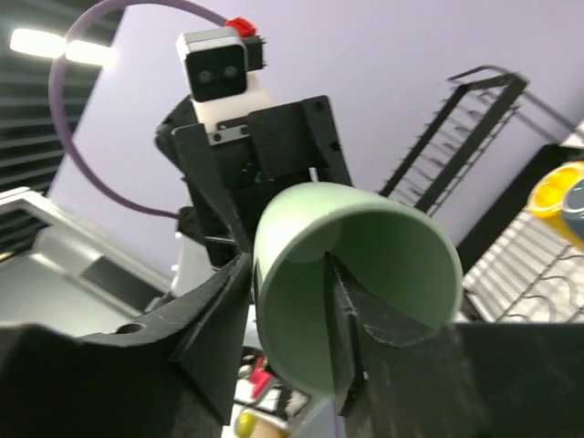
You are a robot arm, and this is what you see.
Tell me the along-axis distance from the gripper's tips to the pale green tumbler at 400,255. No need to be exact.
Answer: Approx. 9 mm.
How far to the side of the end effector does the pale green tumbler at 400,255 lie? No need to be exact.
Answer: 51 mm right.
